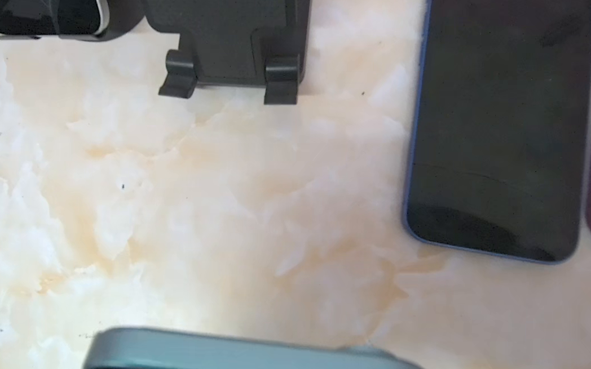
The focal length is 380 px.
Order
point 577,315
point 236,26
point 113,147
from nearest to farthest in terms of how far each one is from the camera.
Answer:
point 236,26 → point 577,315 → point 113,147

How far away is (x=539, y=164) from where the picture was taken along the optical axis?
18.0 centimetres

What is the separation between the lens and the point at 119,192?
0.663ft

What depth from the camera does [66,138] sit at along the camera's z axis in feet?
0.69

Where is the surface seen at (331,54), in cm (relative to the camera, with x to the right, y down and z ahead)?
(1.8, -6.4, 20.2)

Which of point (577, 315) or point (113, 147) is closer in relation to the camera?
point (577, 315)

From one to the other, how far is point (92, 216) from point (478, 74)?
209mm

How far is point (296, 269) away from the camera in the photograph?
0.19 meters

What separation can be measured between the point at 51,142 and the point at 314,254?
165 mm

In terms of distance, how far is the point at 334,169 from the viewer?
0.639ft

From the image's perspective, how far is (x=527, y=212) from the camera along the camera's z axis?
17.9 cm

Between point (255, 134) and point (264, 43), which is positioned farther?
point (255, 134)

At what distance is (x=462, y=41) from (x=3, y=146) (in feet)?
0.85

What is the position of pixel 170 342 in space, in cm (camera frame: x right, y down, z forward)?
(-2.5, 2.9, 7.4)

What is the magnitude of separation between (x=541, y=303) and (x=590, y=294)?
20mm

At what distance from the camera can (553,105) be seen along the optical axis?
182 millimetres

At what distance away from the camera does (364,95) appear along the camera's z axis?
198 millimetres

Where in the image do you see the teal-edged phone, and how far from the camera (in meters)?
(259,367), 0.072 meters
